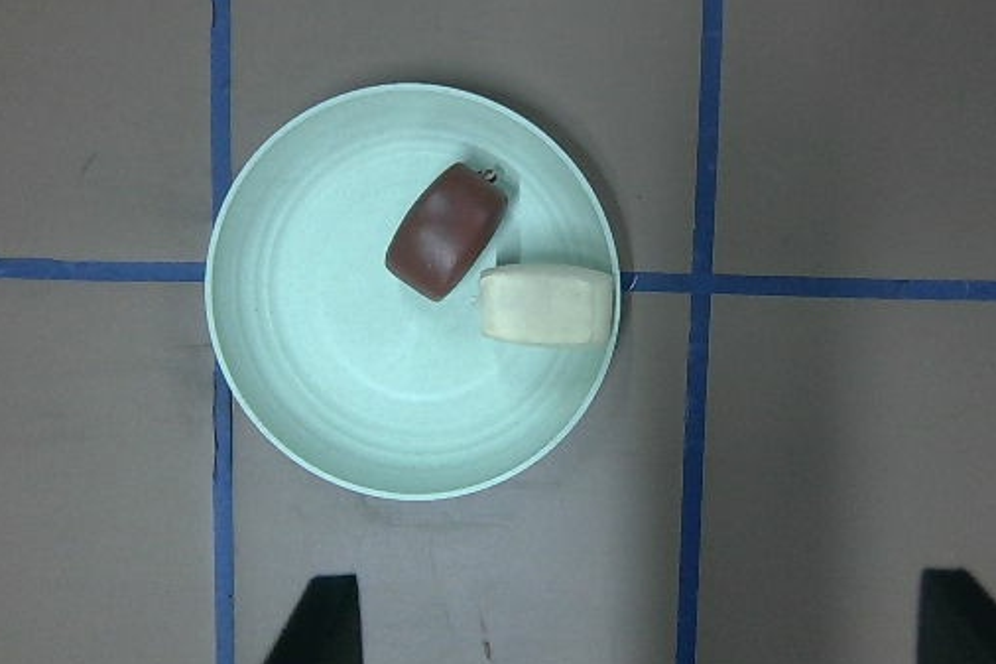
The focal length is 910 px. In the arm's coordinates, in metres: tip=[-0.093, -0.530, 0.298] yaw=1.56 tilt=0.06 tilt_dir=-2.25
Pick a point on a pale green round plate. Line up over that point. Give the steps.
Pale green round plate: at (374, 383)
Where the gripper would land: (614, 348)
Gap right in the image ~ -0.120 m
Gap up in the image ~ -0.021 m
Image right, in the arm's axes = (cos(yaw), sin(yaw)) = (cos(1.56), sin(1.56)) = (0.011, 1.000)
Image up, in the arm's axes = (-sin(yaw), cos(yaw)) = (-1.000, 0.011)
Move = gap right * image right + gap up * image up = -0.120 * (0.011, 1.000) + (-0.021) * (-1.000, 0.011) = (0.020, -0.120) m
Target = tip + move = (-0.093, -0.530) + (0.020, -0.120) = (-0.073, -0.650) m
Length of the move = sqrt(0.020**2 + (-0.120)**2) = 0.122 m
Lined up to begin with (within 0.02 m)? 0.122 >= 0.02, so no
